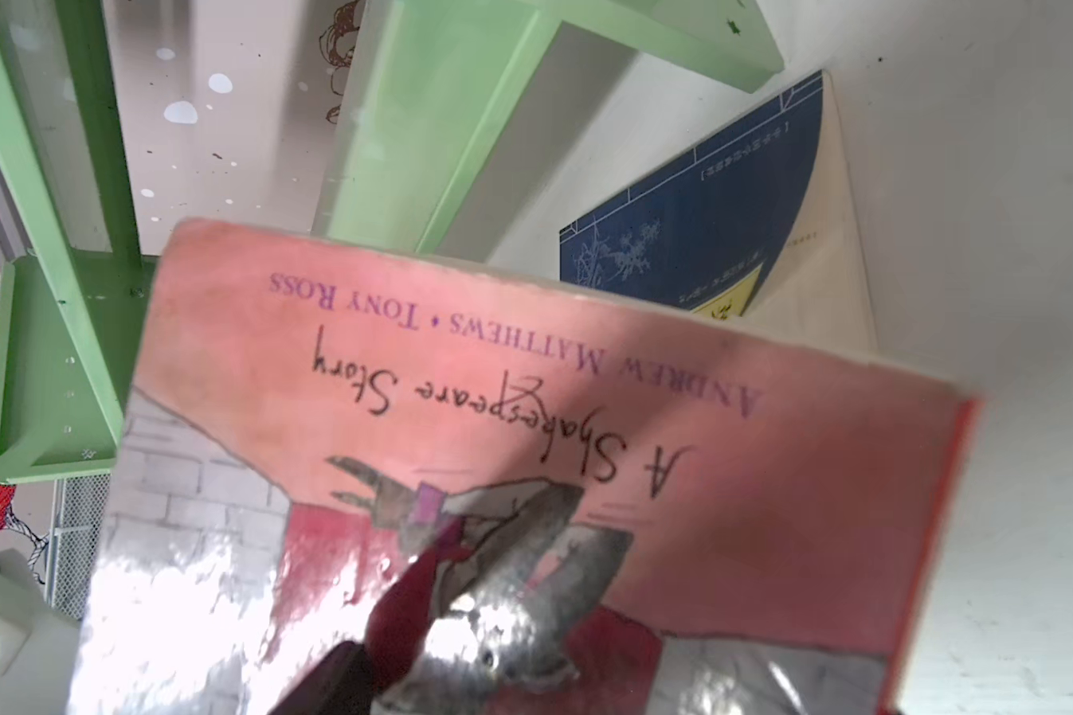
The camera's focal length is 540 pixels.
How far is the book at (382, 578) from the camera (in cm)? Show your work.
Physical size: about 12.3 cm
Opposite edges: (104, 526), (895, 676)
Size in the image = sqrt((895 - 104)^2 + (676 - 526)^2) = 805 px
Distance from the camera = focal length * physical size / size in the image = 540 * 12.3 / 805 = 8.3 cm
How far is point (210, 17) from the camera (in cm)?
53.8
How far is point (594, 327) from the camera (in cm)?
7.7
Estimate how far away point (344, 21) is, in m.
0.575
